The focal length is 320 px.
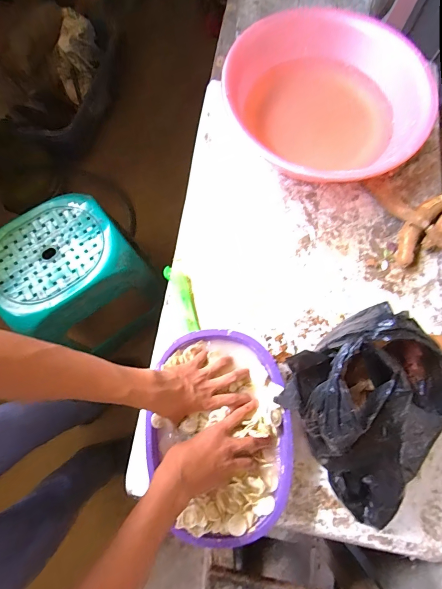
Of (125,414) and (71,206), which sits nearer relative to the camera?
(71,206)

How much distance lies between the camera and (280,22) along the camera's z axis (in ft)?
2.367

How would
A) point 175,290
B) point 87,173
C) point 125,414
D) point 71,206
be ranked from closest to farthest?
point 175,290 < point 71,206 < point 125,414 < point 87,173

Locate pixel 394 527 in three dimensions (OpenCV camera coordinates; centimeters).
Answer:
(28.1, 37.8, 52.1)

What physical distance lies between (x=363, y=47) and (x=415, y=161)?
0.287 metres

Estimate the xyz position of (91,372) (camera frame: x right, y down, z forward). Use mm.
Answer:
(-150, 90, 370)

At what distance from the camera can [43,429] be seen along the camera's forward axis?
74.9 centimetres

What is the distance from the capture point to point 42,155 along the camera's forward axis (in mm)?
1360

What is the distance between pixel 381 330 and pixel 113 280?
0.596 meters

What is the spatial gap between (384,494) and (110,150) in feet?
5.436

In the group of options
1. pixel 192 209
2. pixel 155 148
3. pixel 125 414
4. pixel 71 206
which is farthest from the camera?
pixel 155 148

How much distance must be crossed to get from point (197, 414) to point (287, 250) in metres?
0.365

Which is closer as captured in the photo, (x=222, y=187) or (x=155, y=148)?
(x=222, y=187)

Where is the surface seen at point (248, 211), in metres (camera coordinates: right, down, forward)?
(0.061, -0.182, 0.695)

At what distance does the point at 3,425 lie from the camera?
622 mm

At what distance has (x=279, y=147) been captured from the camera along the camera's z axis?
2.464 feet

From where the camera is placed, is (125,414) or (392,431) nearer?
(392,431)

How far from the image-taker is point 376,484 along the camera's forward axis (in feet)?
1.522

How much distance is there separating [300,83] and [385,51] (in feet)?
0.610

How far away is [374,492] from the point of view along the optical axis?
0.467m

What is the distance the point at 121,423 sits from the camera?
3.722ft

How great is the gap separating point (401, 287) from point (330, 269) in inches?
5.73

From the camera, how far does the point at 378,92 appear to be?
0.719 meters
